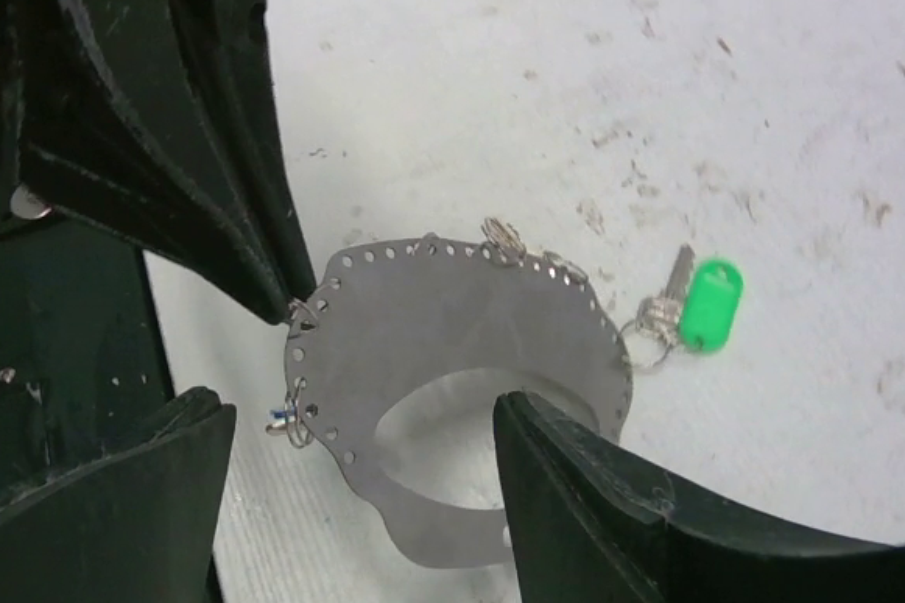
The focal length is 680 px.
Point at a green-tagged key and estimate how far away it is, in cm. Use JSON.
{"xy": [715, 290], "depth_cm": 31.3}
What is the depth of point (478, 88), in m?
0.390
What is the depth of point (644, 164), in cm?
35.4
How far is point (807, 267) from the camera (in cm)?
31.8
